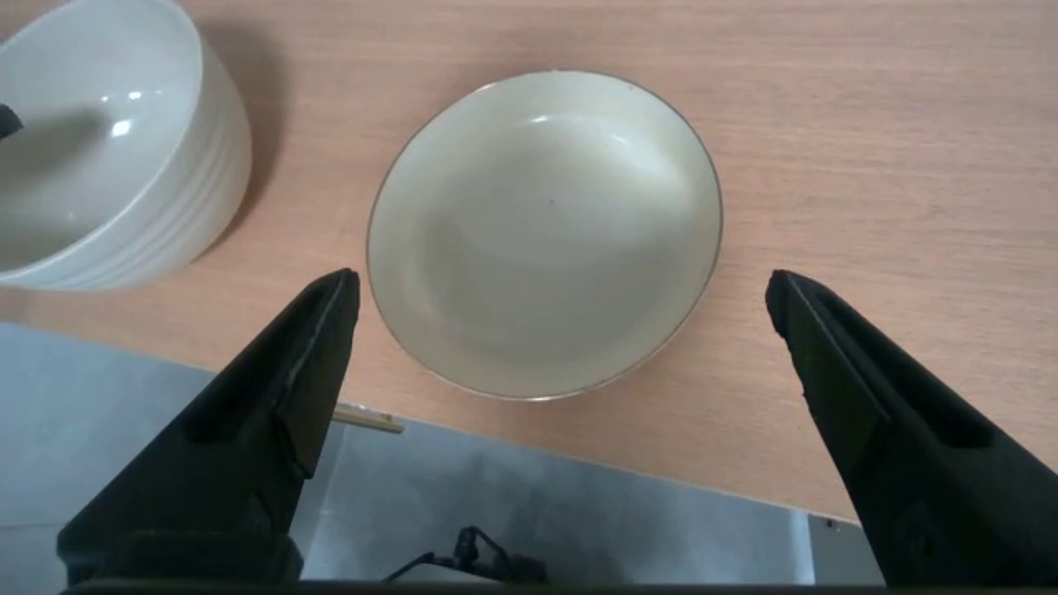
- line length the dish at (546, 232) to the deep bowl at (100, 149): 249 mm
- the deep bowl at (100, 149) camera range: 286 mm
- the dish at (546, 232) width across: 147 mm
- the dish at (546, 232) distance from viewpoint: 229 mm
